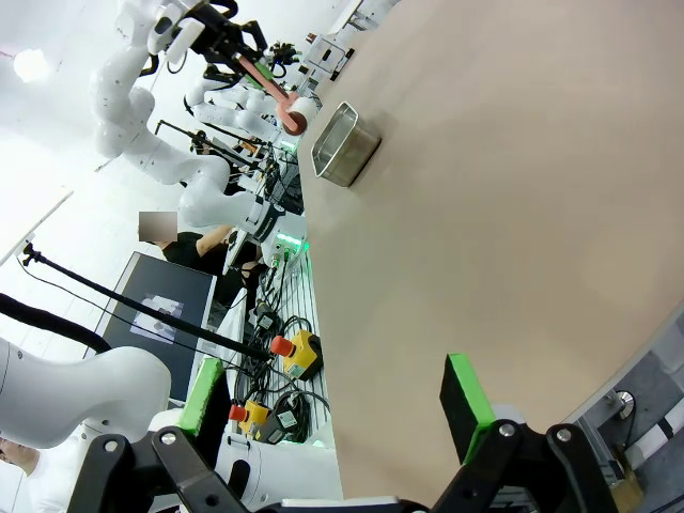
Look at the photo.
[request] In this picture, how far from the camera is point x=286, y=232?
1. 2 feet
2. 4 feet
[reply] 2. 4 feet
[request] Next: depth of point x=52, y=122 minus depth of point x=646, y=122.
1. 10 feet
2. 7 feet
[reply] 1. 10 feet
[request] distance camera point x=35, y=75
1. 10 feet
2. 15 feet
3. 25 feet
4. 6 feet
[reply] 1. 10 feet
[request] Work out how far point x=35, y=75 is from point x=286, y=232.
1. 14 feet
2. 26 feet
[reply] 1. 14 feet
[request] Which sits closer to the camera, point x=466, y=300 or point x=97, y=243, in this frame?
1. point x=466, y=300
2. point x=97, y=243
[reply] 1. point x=466, y=300
